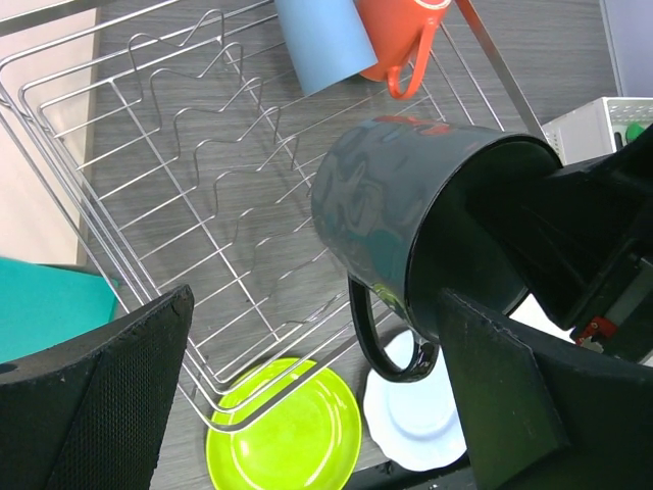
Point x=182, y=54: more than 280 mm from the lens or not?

Yep

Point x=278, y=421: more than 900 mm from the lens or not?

Nope

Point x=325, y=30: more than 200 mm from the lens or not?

Yep

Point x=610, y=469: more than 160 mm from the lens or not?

Nope

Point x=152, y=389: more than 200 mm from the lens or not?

Nope

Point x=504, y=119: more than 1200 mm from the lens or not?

Nope

